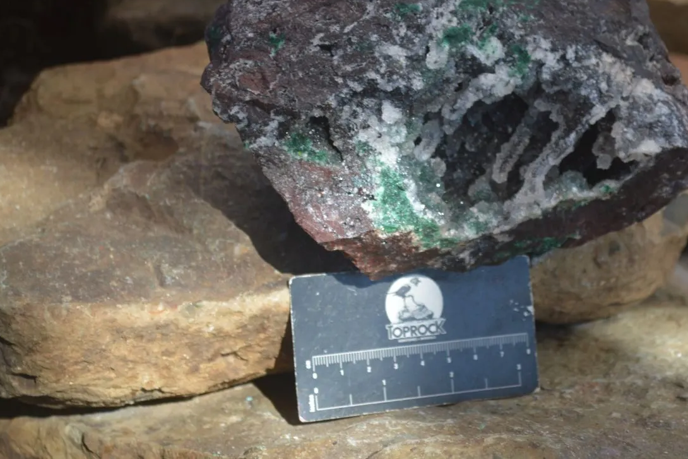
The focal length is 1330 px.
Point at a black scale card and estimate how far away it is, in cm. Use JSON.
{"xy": [411, 339], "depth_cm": 50.4}
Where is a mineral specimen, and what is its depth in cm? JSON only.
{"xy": [450, 96], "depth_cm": 48.4}
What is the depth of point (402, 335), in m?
0.50
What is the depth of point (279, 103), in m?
0.47
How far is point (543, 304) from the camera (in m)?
0.55
